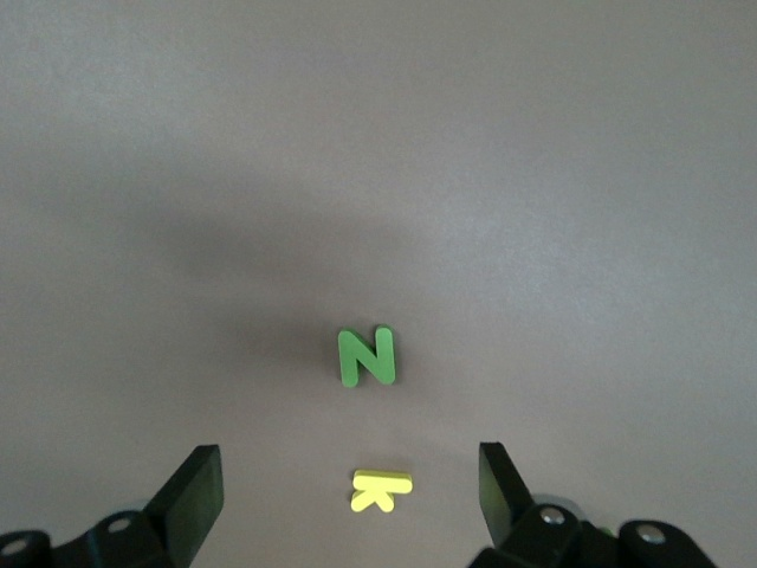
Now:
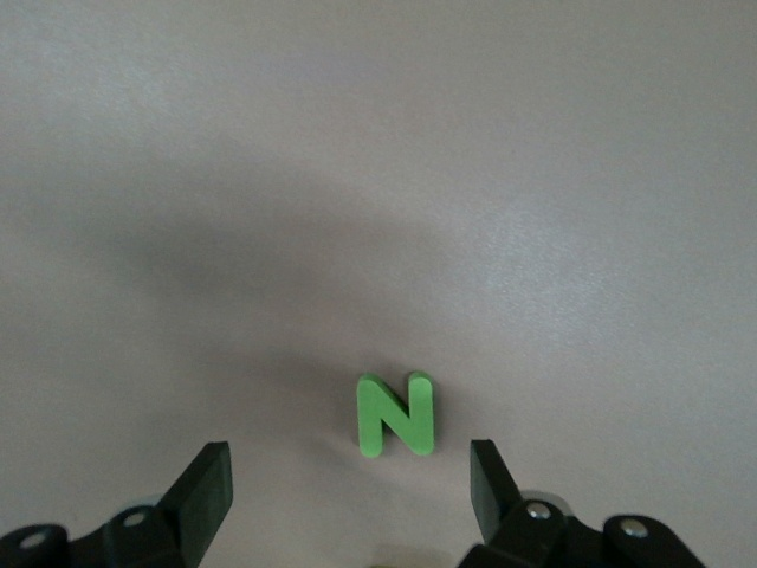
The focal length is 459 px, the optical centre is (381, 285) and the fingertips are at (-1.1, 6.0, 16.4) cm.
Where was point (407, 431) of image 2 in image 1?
[375, 367]
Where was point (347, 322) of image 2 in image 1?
[329, 290]
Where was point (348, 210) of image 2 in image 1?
[326, 208]
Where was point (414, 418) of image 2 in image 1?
[380, 357]
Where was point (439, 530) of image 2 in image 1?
[404, 441]
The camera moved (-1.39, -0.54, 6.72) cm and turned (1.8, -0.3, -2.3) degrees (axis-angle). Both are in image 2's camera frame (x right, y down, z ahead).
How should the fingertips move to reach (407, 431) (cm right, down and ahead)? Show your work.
In image 1: (375, 367)
Lens distortion: small
With the camera's turn undone = (375, 367) rotated by (-1.8, 0.3, 2.3) degrees = (374, 382)
Shift in y = 382 - 431 = -49 px
Pixels from centre = 382 - 285 = 97 px
Depth = (focal length × move down - pixels from centre × move ahead) / shift = (459 × (-0.54) - 97 × 6.72) / (-49) = (-247.86 - 651.84) / (-49) = -899.7 / (-49) = 18.4 cm
Right of the camera = (x - centre x) × depth / focal length = (407 - 381) × 18.4 / 459 = 1.0 cm
Down from the camera = (y - centre y) × depth / focal length = (431 - 285) × 18.4 / 459 = 5.9 cm
Offset = (right, down, depth) - fingertips = (1.0, 5.9, 18.4) - (-1.1, 6.0, 16.4) = (2.1, -0.1, 2.0) cm
Would the fingertips close on that exact spot? no
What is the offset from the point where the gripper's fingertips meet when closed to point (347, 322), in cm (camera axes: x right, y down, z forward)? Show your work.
In image 1: (329, 290)
Lens distortion: small
With the camera's turn undone = (329, 290) rotated by (-1.8, 0.3, 2.3) degrees = (331, 302)
Shift in y = 302 - 322 = -20 px
Pixels from centre = 302 - 285 = 17 px
Depth = (focal length × move down - pixels from centre × move ahead) / shift = (459 × (-0.54) - 17 × 6.72) / (-20) = (-247.86 - 114.24) / (-20) = -362.1 / (-20) = 18.1 cm
Right of the camera = (x - centre x) × depth / focal length = (347 - 381) × 18.1 / 459 = -1.3 cm
Down from the camera = (y - centre y) × depth / focal length = (322 - 285) × 18.1 / 459 = 1.5 cm
Offset = (right, down, depth) - fingertips = (-1.3, 1.5, 18.1) - (-1.1, 6.0, 16.4) = (-0.2, -4.5, 1.7) cm
Would the fingertips close on that exact spot? no
